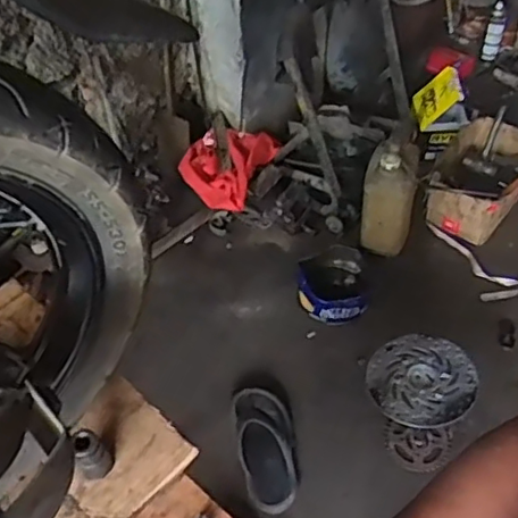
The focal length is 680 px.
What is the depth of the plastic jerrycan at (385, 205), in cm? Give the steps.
Edges: (396, 146), (379, 255)
True span ~ 28.2 cm
Apparent span = sqrt((396 - 379)**2 + (255 - 146)**2) = 110 px
Distance = focal length * true span / apparent span = 680 * 28.2 / 110 = 174.3 cm
